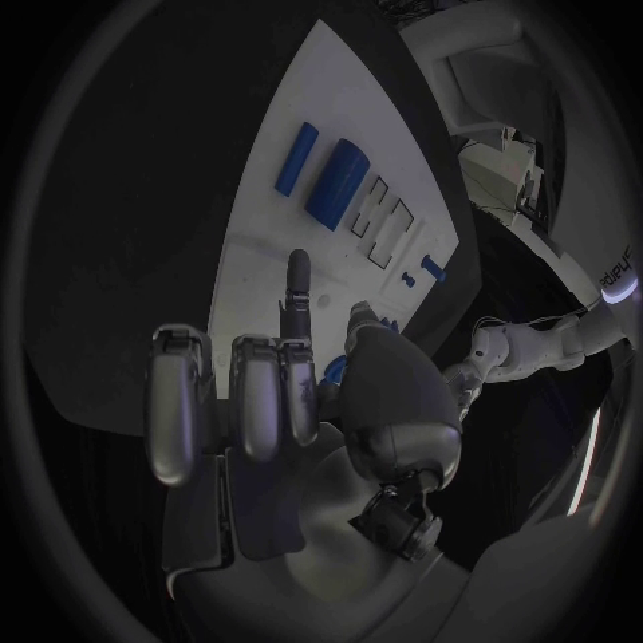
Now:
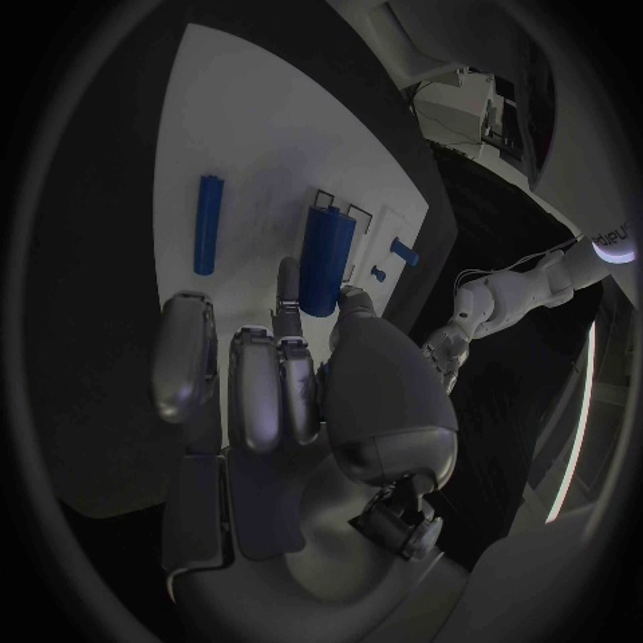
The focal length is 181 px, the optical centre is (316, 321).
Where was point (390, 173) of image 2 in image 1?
[432, 194]
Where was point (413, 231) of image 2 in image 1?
[443, 256]
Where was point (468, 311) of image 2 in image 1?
[484, 350]
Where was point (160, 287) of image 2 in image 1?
[239, 188]
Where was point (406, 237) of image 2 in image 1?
[437, 258]
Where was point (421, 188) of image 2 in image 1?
[455, 221]
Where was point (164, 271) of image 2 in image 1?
[248, 176]
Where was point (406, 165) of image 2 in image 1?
[446, 194]
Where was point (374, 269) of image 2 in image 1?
[405, 275]
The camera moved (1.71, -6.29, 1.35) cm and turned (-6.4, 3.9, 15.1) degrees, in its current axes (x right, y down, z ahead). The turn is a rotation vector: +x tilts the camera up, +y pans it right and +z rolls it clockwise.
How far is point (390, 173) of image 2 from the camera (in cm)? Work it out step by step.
In image 1: (432, 194)
Lens distortion: too large to triangulate
Depth by eye ≈ 18.8 cm
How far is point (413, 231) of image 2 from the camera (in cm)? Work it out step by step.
In image 1: (443, 256)
Lens distortion: too large to triangulate
Depth by eye ≈ 29.3 cm
